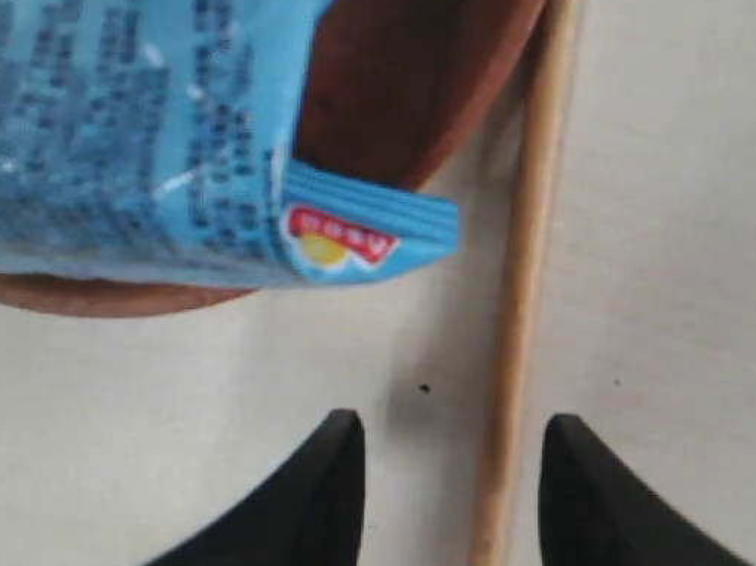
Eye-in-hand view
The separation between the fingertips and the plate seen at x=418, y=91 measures 64 millimetres.
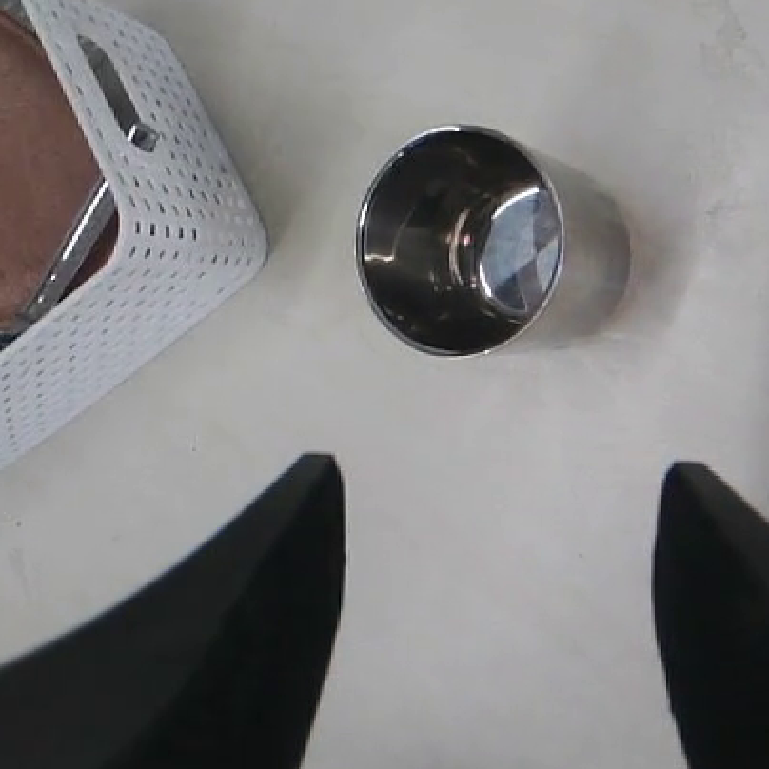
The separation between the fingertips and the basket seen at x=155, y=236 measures 251 millimetres.
